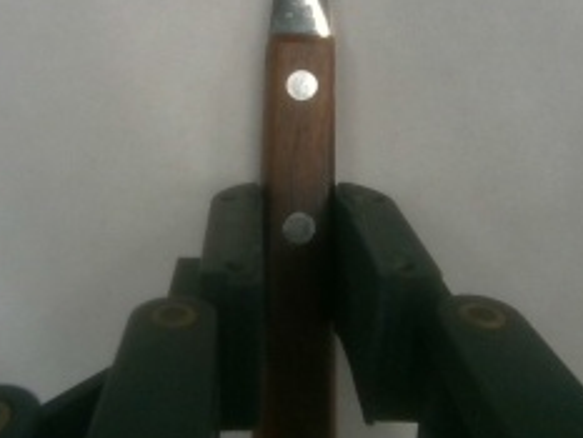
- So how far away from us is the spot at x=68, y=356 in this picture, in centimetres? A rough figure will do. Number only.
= 11
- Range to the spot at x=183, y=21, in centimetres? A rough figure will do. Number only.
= 11
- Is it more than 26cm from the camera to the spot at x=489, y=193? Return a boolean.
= False
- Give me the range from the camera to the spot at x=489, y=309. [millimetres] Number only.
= 70
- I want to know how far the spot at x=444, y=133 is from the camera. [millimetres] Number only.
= 114
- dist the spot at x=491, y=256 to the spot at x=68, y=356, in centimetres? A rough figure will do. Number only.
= 9
